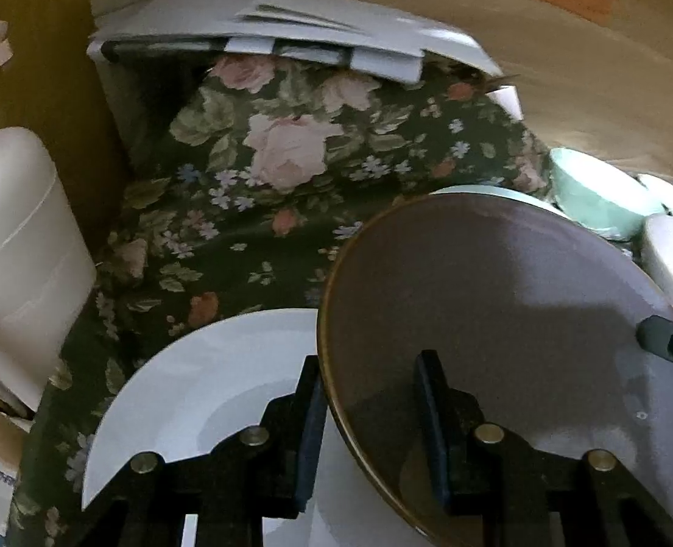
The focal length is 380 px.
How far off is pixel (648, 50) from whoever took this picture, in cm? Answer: Roughly 26.1 centimeters.
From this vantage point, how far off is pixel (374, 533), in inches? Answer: 5.2 inches.
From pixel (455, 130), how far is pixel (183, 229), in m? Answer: Somewhere around 0.206 meters.
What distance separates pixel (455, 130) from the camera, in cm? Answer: I'd say 25.0 centimeters.
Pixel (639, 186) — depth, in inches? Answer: Pixel (639, 186) sits about 12.9 inches away.
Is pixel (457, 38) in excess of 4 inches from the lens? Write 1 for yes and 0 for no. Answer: 1
